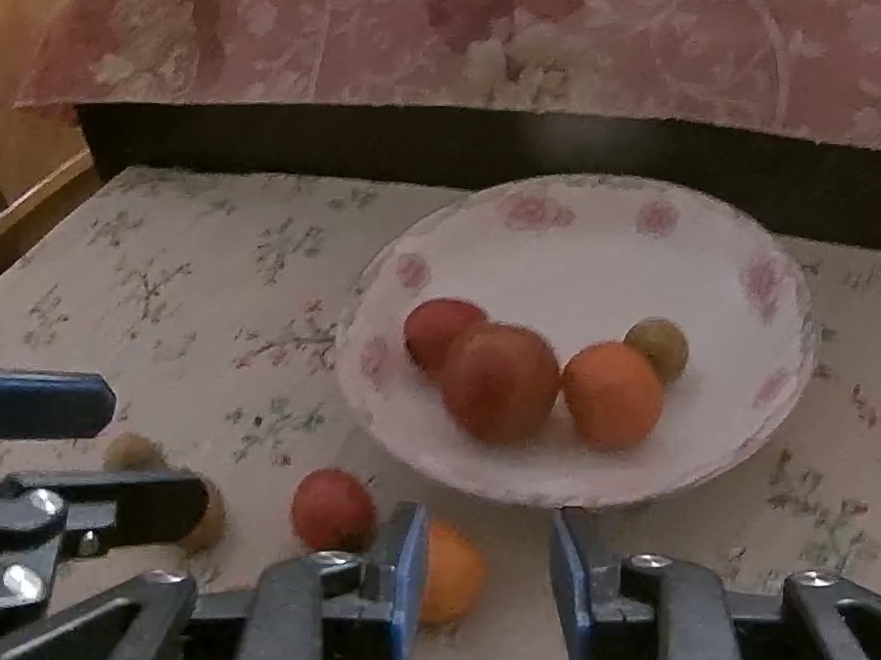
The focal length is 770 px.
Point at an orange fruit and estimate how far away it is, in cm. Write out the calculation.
Position in the image: (611, 386)
Edges: (593, 344), (634, 444)
Size in pixels = sqrt((634 - 593)^2 + (444 - 344)^2) = 108 px
Actual size: about 3.7 cm
Distance from the camera = focal length * actual size / size in pixels = 770 * 3.7 / 108 = 26.4 cm
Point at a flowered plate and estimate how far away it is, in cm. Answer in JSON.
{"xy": [566, 257], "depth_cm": 34.1}
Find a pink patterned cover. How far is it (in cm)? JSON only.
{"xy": [838, 17], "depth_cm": 28.2}
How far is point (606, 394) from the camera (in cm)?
25.0
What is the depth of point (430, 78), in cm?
37.0
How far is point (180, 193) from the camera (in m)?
0.45
